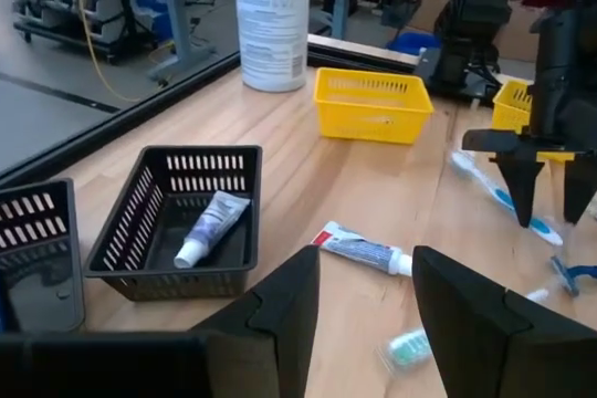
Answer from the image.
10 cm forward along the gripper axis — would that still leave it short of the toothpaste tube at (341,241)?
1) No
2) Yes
2) Yes
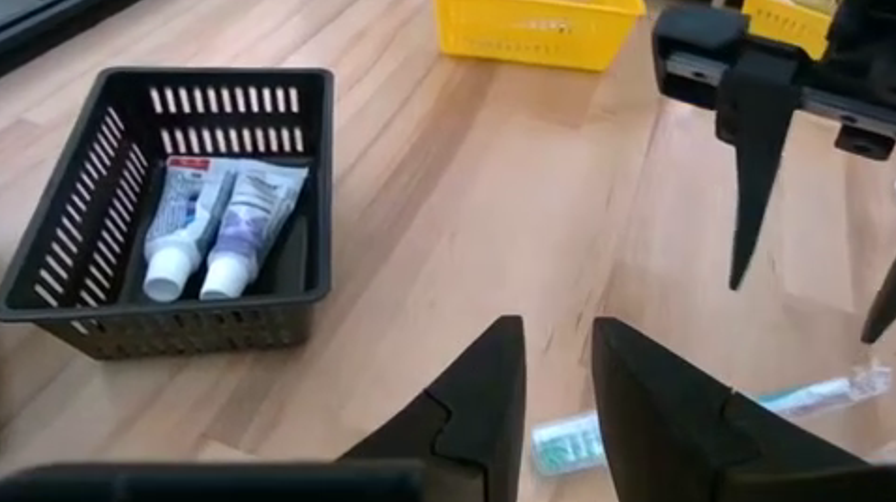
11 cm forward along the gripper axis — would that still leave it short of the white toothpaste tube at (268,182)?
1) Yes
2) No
1) Yes
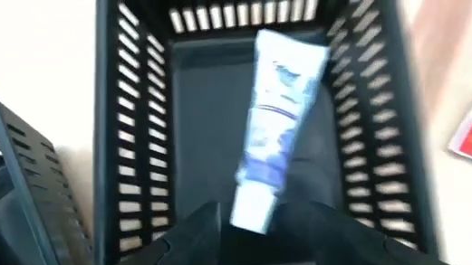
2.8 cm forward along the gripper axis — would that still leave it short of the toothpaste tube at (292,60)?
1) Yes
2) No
1) Yes
